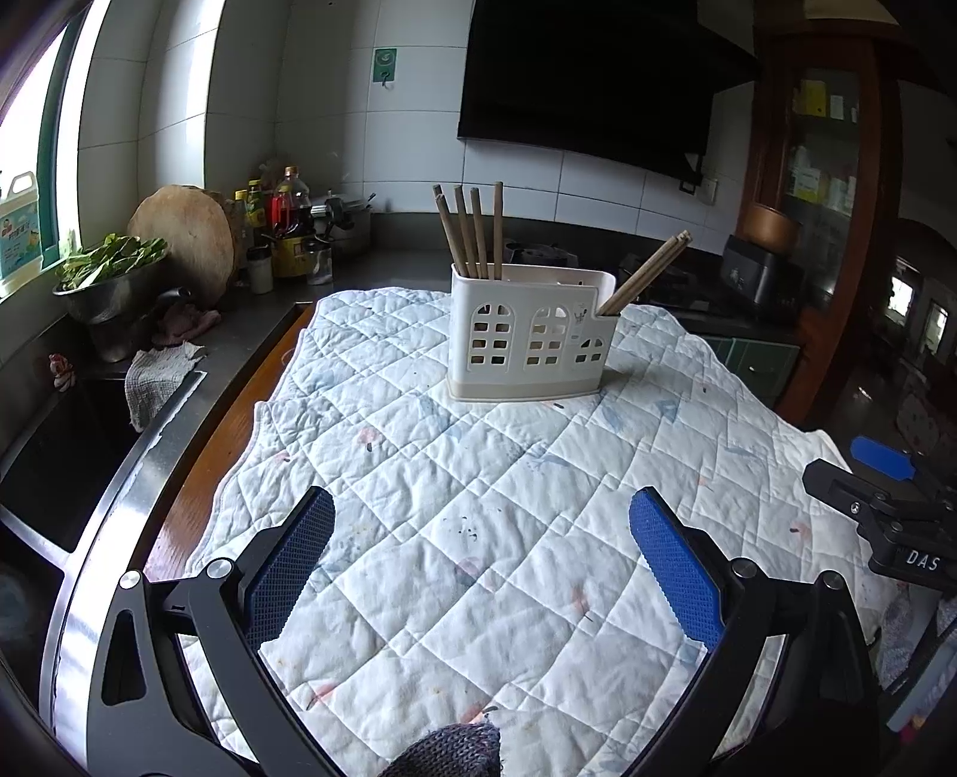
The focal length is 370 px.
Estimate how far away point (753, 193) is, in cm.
106.4
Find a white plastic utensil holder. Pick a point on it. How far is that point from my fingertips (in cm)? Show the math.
Where the fingertips would meet: at (482, 482), depth ≈ 13.1 cm
White plastic utensil holder: at (526, 335), depth ≈ 38.2 cm
Ahead = object depth − fingertip depth = 38.2 − 13.1 = 25.1 cm
Right of the fingertips ≈ 4.6 cm
Down from the fingertips ≈ -8.8 cm
Total distance = √(ahead² + right² + down²) = √(25.1² + 4.6² + (-8.8)²) = 27.0 cm
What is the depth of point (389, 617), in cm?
20.4
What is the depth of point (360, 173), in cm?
100.7
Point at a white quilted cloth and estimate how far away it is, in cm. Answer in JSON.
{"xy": [483, 575], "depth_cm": 23.9}
